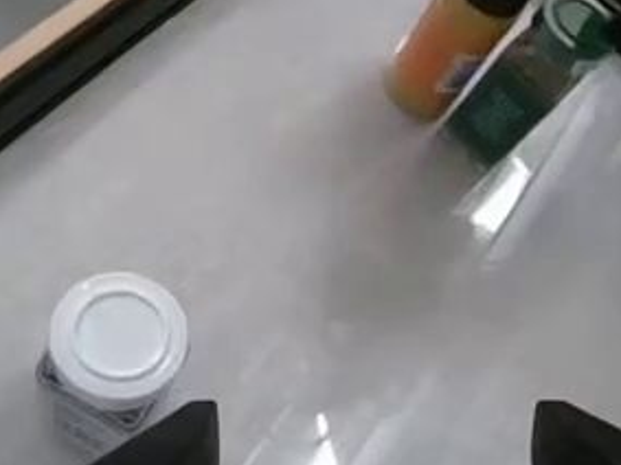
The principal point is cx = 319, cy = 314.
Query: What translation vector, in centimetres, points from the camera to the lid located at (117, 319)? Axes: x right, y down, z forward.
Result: (-6.6, 0.2, 23.5)
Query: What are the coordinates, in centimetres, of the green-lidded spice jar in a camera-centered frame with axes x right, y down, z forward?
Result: (12.7, -14.0, 37.1)
